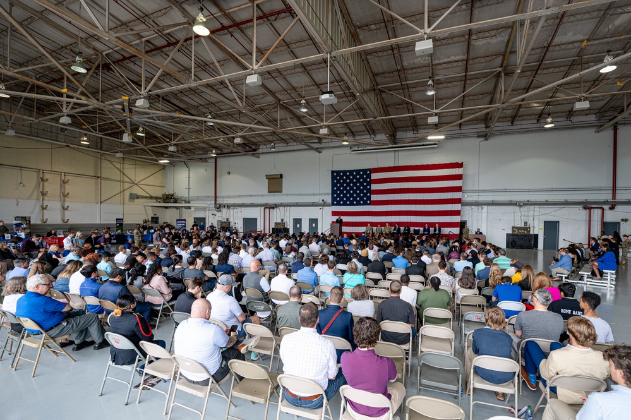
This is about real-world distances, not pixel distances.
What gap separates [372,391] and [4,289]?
517 cm

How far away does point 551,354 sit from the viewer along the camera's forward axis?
9.00 ft

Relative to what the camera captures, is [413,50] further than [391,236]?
No

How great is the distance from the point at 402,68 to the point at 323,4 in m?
5.55

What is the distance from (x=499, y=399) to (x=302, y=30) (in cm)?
1076

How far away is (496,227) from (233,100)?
1721 cm

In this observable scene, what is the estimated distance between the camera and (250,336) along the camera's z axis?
4059mm

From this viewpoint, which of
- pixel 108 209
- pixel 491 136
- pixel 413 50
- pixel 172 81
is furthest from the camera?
pixel 108 209

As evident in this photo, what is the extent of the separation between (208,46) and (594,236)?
848 inches

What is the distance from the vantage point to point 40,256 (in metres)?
7.41

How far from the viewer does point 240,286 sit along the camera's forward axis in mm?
6922

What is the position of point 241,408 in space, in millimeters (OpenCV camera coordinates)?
(-787, 2120, 3150)

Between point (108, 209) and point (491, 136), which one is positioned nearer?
point (491, 136)

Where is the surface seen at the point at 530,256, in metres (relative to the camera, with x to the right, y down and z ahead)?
(10.93, 2.38, 15.05)

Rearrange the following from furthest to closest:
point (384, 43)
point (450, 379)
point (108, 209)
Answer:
point (108, 209) → point (384, 43) → point (450, 379)

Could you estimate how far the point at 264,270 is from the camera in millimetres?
7039

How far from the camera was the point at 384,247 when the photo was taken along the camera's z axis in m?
10.5

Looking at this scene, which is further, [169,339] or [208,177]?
[208,177]

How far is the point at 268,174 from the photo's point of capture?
24406 millimetres

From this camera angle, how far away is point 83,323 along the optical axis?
425 centimetres

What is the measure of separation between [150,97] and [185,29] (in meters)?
7.19

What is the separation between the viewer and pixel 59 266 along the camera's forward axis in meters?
6.62

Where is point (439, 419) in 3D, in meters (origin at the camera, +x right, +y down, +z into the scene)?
(0.90, 1.52, 2.14)
